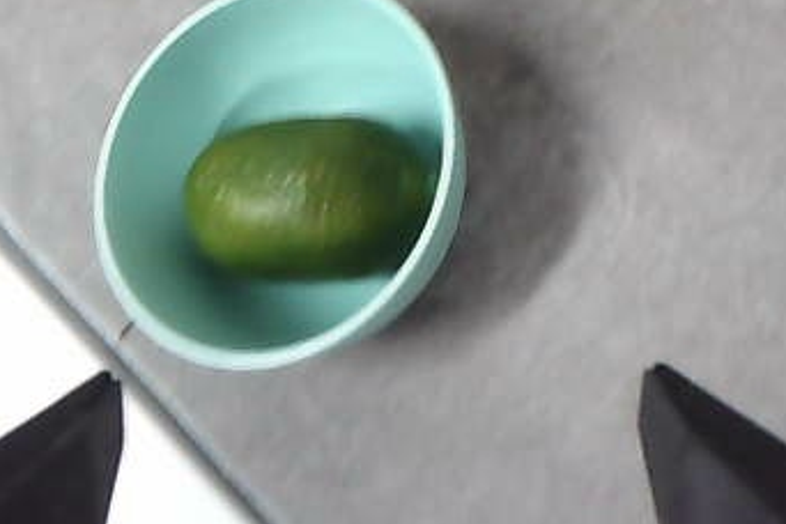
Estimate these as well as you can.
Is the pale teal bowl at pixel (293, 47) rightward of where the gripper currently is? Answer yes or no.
No

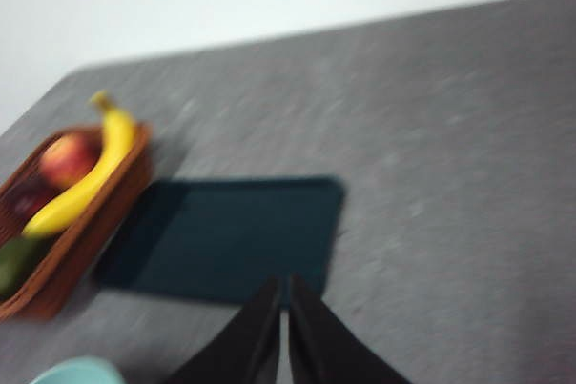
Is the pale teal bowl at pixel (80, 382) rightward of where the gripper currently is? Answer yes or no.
No

